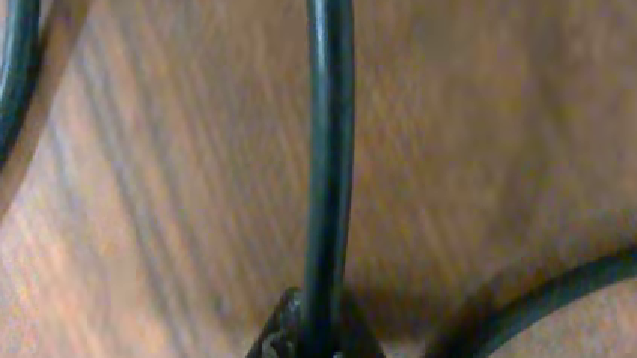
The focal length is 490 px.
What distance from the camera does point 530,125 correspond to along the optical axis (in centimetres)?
10.4

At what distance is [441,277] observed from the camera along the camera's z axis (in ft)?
0.344

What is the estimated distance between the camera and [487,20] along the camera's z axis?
0.104m

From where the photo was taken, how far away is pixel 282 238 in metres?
0.106

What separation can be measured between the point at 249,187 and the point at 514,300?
61 millimetres

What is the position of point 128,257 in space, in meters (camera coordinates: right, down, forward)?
(-0.041, 0.017, 0.107)

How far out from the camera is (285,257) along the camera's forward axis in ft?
0.348

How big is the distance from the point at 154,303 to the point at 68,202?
29mm

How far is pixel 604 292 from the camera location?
0.105 metres

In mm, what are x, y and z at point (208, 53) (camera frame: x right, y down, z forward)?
(-24, -28, 106)

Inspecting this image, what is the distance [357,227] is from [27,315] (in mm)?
73

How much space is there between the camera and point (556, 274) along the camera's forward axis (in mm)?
104

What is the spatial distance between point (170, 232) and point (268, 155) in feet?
0.088

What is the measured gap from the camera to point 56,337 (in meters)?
0.108
